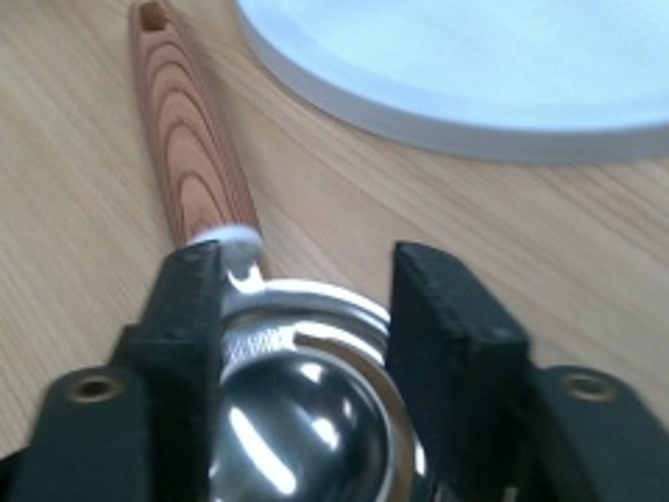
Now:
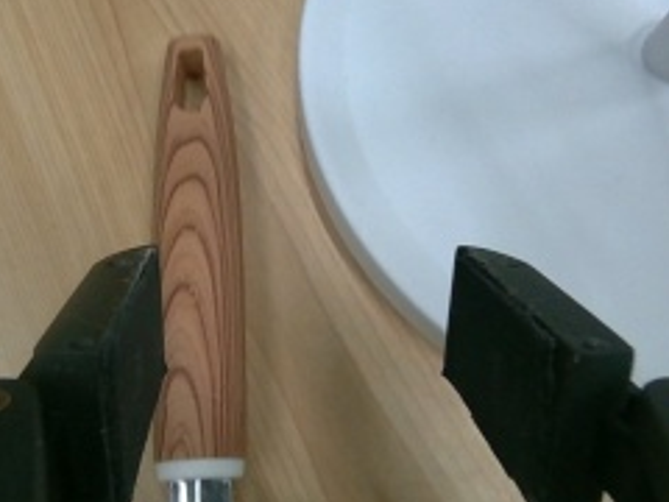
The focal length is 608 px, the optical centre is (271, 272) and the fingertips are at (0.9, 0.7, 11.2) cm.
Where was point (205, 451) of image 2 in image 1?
[225, 222]
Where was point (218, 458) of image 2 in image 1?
[237, 227]
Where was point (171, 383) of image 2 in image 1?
[182, 184]
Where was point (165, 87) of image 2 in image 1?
[133, 31]
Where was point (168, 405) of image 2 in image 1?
[183, 201]
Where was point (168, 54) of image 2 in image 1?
[130, 11]
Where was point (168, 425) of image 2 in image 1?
[187, 212]
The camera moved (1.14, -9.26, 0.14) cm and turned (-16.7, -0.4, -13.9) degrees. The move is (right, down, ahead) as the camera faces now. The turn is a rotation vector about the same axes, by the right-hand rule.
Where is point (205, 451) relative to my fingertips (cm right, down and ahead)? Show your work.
Same point in image 1: (225, 222)
Lens distortion: small
Without the rotation = (225, 222) rotated by (16.7, 0.4, 13.9) degrees = (263, 25)
Parallax in y = 25 - 451 = -426 px
Pixels from centre = 25 - 272 = -247 px
Depth = (focal length * move down - pixels from centre * move ahead) / parallax = (608 * (-9.26) - (-247) * 0.14) / (-426) = (-5630.08 - (-34.58)) / (-426) = -5595.5 / (-426) = 13.1 cm
Right of the camera = (x - centre x) * depth / focal length = (205 - 271) * 13.1 / 608 = -1.4 cm
Down from the camera = (y - centre y) * depth / focal length = (451 - 272) * 13.1 / 608 = 3.9 cm
Offset = (right, down, depth) - fingertips = (-1.4, 3.9, 13.1) - (0.9, 0.7, 11.2) = (-2.3, 3.2, 1.9) cm
Would the fingertips close on that exact spot? no
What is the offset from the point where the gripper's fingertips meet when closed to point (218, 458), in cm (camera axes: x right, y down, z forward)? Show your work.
Same point in image 1: (237, 227)
Lens distortion: small
Without the rotation = (237, 227) rotated by (16.7, 0.4, 13.9) degrees = (274, 34)
Parallax in y = 34 - 458 = -424 px
Pixels from centre = 34 - 272 = -238 px
Depth = (focal length * move down - pixels from centre * move ahead) / parallax = (608 * (-9.26) - (-238) * 0.14) / (-424) = (-5630.08 - (-33.32)) / (-424) = -5596.76 / (-424) = 13.2 cm
Right of the camera = (x - centre x) * depth / focal length = (218 - 271) * 13.2 / 608 = -1.2 cm
Down from the camera = (y - centre y) * depth / focal length = (458 - 272) * 13.2 / 608 = 4.0 cm
Offset = (right, down, depth) - fingertips = (-1.2, 4.0, 13.2) - (0.9, 0.7, 11.2) = (-2.1, 3.3, 2.0) cm
Would the fingertips close on that exact spot? no
